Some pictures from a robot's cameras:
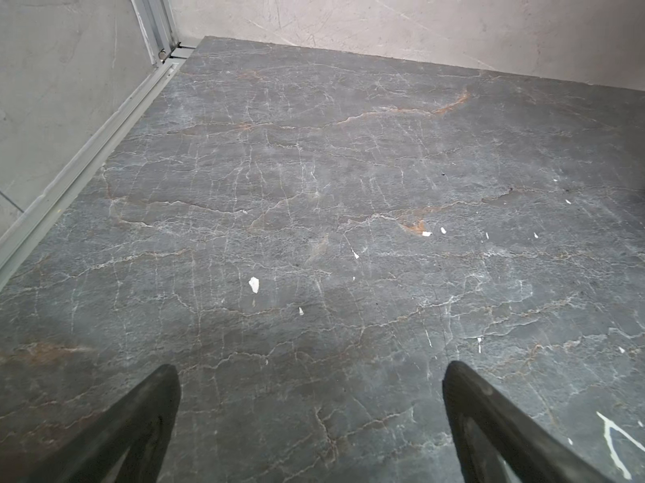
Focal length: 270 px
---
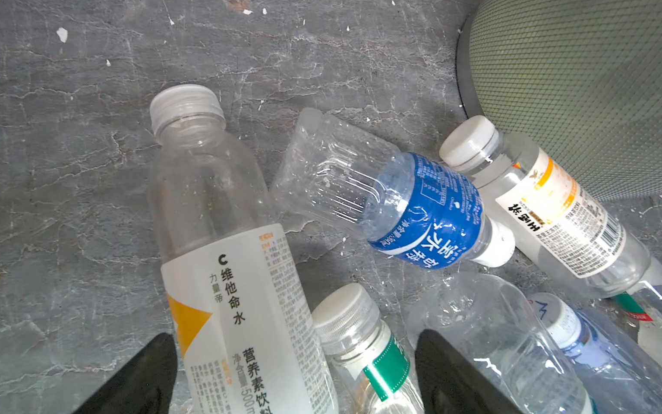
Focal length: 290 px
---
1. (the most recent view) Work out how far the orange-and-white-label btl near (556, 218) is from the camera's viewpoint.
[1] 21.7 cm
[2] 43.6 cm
[1] 21.7 cm
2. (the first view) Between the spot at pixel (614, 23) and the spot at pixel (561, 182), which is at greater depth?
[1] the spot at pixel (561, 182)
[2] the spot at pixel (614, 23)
[2] the spot at pixel (614, 23)
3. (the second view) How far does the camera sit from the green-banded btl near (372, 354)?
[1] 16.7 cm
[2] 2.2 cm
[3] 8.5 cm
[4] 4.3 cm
[1] 16.7 cm
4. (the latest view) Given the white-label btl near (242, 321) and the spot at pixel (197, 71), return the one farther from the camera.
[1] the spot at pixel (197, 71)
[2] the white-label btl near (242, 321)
[1] the spot at pixel (197, 71)
